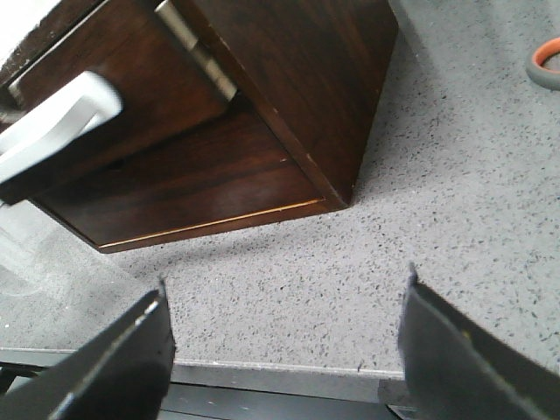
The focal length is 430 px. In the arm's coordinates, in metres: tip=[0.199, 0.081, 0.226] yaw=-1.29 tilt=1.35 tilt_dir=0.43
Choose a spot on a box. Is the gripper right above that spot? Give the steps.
Box: pixel (52, 131)
Spot straight below the gripper: below the image
Offset right in the image ≈ -0.118 m
Offset up in the image ≈ 0.153 m
Image right, in the arm's axes = (cos(yaw), sin(yaw)) = (cos(-1.29), sin(-1.29)) = (0.277, -0.961)
Image up, in the arm's axes = (-sin(yaw), cos(yaw)) = (0.961, 0.277)
Move = offset right * image right + offset up * image up = -0.118 * (0.277, -0.961) + 0.153 * (0.961, 0.277) = (0.114, 0.156) m
Goal = tip + move = (0.199, 0.081) + (0.114, 0.156) = (0.313, 0.237) m
Length of the move = sqrt(0.114^2 + 0.156^2) = 0.193 m
Lined up (within 0.02 m)? 0.193 >= 0.02, so no
